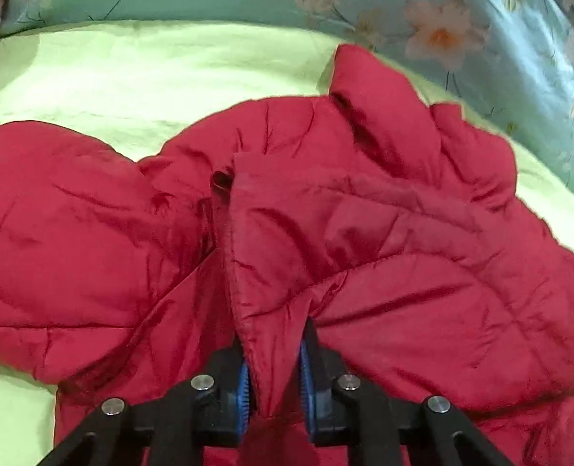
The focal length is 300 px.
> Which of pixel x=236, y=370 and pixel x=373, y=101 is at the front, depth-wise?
pixel x=236, y=370
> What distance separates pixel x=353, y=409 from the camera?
around 2.6 inches
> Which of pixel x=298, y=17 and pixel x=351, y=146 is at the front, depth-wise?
pixel x=351, y=146
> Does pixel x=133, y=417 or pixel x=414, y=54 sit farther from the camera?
pixel x=414, y=54
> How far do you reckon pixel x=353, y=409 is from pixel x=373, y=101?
around 9.2 inches
